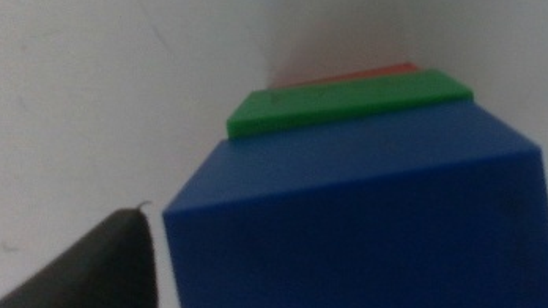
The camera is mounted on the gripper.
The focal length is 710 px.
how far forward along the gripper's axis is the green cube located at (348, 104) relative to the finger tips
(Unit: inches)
2.8
